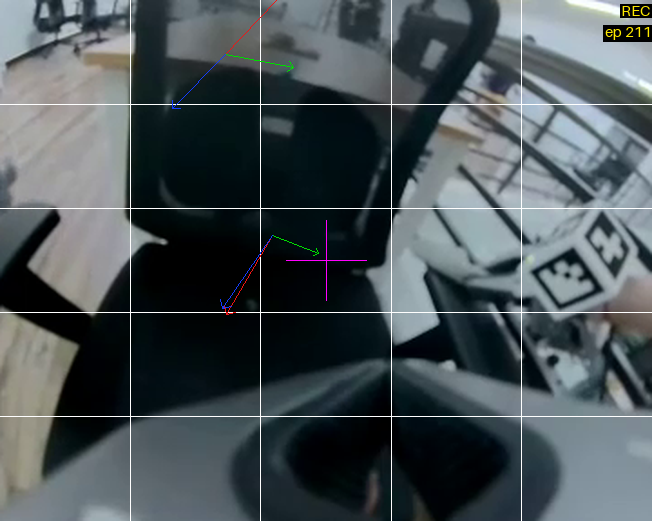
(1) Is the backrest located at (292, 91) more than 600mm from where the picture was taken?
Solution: no
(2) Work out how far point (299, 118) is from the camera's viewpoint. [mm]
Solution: 348mm
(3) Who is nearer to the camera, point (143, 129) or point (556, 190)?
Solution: point (143, 129)
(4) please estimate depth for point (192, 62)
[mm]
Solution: 298mm
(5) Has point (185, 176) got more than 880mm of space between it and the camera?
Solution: no
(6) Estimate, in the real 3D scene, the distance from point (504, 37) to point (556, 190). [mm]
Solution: 2669mm
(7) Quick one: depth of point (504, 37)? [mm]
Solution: 491mm
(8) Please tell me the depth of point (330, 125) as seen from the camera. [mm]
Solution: 354mm
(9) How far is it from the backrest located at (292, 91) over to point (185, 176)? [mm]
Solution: 199mm
